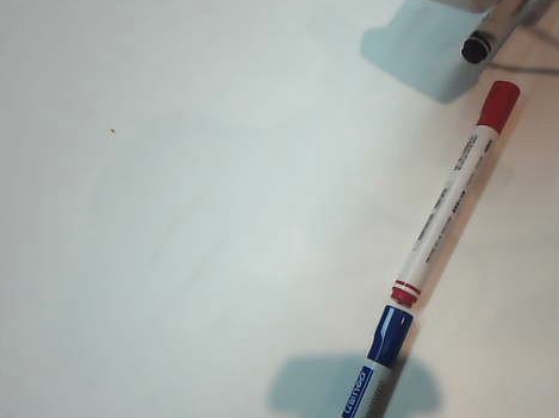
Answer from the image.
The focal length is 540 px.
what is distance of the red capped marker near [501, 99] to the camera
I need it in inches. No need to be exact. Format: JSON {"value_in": 12}
